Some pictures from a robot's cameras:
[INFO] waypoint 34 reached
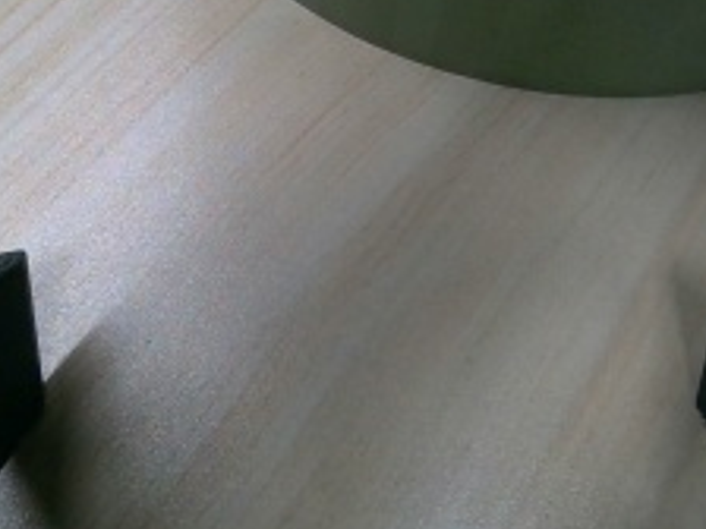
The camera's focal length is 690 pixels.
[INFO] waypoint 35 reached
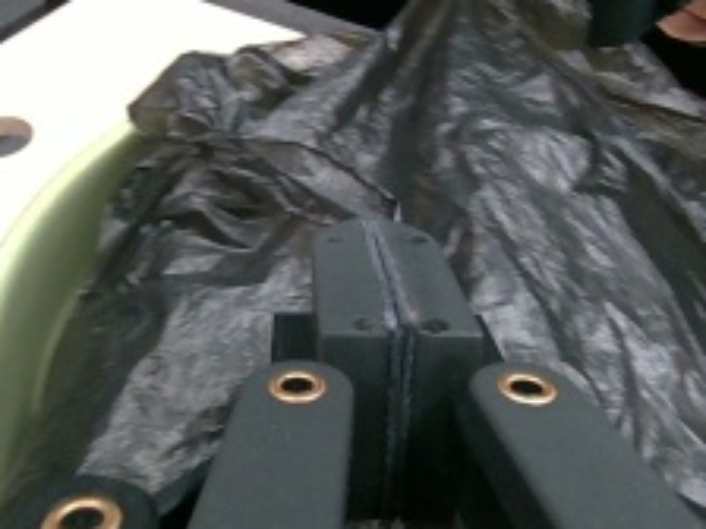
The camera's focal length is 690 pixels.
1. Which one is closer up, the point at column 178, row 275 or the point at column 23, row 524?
The point at column 23, row 524.
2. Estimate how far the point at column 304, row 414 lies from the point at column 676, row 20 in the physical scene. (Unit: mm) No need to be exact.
279mm.
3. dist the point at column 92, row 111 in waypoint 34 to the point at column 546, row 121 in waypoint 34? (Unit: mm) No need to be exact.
79mm.
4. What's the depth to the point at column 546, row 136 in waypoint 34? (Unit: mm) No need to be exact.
119mm.
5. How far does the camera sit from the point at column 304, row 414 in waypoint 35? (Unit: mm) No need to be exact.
68mm.
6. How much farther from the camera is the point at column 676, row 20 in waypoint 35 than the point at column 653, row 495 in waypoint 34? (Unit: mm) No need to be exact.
187mm.
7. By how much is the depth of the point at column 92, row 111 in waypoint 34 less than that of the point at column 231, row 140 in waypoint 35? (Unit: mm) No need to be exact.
68mm.
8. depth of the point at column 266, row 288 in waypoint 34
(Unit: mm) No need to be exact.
105mm.
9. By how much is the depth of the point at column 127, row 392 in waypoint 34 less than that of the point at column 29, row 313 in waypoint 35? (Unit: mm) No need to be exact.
66mm.
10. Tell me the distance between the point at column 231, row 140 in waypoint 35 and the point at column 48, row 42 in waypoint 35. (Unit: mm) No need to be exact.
458mm.
